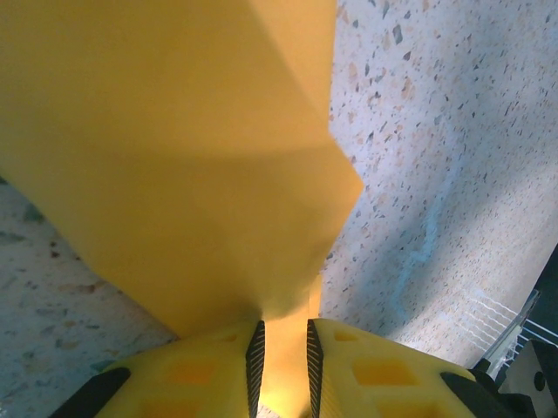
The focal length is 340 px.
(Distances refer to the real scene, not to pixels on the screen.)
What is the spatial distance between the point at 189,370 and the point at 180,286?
1.6 centimetres

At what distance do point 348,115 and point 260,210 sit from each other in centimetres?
3.2

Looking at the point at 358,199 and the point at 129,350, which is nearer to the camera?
the point at 129,350

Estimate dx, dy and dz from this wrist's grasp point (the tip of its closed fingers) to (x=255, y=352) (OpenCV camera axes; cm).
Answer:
(-0.7, 0.0, -1.3)

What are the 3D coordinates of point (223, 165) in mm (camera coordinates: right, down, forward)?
(-10, -8, 64)

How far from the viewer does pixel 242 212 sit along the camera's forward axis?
0.234ft

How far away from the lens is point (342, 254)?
4.20 inches

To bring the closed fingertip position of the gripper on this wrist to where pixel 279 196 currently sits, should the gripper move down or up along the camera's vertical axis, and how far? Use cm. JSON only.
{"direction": "up", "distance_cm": 3.7}

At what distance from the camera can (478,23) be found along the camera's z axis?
0.342 feet

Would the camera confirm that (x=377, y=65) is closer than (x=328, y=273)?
Yes

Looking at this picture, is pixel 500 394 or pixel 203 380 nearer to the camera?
pixel 203 380

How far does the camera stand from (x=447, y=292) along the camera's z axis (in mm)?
204

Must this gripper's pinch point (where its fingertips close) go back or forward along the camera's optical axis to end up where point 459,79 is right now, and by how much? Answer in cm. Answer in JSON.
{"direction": "forward", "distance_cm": 1.7}

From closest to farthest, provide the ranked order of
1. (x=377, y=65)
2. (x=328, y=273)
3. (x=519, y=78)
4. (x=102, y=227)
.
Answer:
(x=102, y=227) → (x=377, y=65) → (x=328, y=273) → (x=519, y=78)

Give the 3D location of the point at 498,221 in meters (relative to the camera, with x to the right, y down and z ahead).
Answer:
(0.140, 0.008, 0.215)

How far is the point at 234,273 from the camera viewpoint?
3.04 inches

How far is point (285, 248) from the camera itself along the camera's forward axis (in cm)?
8.5

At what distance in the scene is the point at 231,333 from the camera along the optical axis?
0.078 meters

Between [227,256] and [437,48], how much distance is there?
0.268 feet

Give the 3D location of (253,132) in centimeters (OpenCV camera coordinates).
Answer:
(-0.5, -1.4, 6.5)

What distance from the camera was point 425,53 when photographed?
0.092 m

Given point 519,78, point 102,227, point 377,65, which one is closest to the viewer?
point 102,227

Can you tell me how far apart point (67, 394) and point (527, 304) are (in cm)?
65.5

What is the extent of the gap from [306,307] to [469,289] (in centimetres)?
18.7

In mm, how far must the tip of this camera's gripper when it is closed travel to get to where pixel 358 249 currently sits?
38

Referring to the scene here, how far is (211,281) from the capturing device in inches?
2.91
